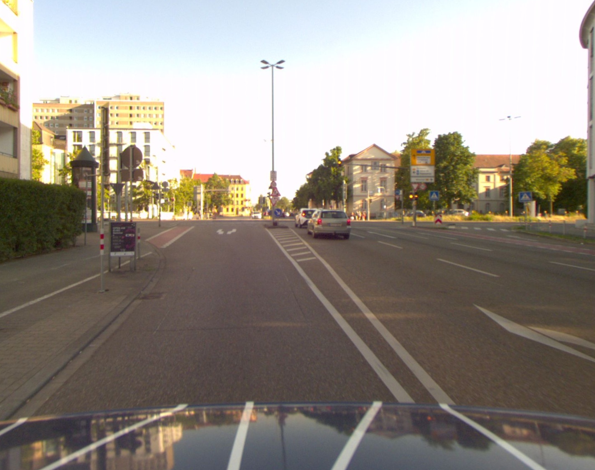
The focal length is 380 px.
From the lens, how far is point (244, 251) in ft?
47.2

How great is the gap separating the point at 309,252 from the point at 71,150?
76.4 meters

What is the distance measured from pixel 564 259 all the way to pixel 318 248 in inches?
306

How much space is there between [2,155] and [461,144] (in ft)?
240

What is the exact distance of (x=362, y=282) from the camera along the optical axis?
26.8 ft

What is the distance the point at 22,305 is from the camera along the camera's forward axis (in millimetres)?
6155

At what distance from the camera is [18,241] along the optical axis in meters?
10.3

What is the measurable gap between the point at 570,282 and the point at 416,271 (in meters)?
3.00

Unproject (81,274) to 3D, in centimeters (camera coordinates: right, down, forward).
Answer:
(-568, 104, 921)

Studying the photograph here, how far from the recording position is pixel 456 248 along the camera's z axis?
51.1ft

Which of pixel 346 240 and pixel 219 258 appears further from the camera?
pixel 346 240

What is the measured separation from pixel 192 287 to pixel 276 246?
746 centimetres

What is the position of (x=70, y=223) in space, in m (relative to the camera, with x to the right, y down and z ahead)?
(-8.89, -0.44, 13.58)

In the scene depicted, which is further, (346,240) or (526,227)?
(526,227)

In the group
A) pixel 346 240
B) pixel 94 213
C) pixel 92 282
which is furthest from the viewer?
pixel 94 213

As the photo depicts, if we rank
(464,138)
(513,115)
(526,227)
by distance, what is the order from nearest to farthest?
(526,227) → (513,115) → (464,138)

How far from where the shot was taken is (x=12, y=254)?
1016 cm

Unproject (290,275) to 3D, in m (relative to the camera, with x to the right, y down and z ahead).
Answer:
(-0.26, 0.93, 9.07)

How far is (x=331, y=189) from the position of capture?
79992mm

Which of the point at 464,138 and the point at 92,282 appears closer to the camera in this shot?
the point at 92,282

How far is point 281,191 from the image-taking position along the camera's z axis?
28276 millimetres

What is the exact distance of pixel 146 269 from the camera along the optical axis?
10.4 m

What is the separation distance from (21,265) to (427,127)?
271 feet
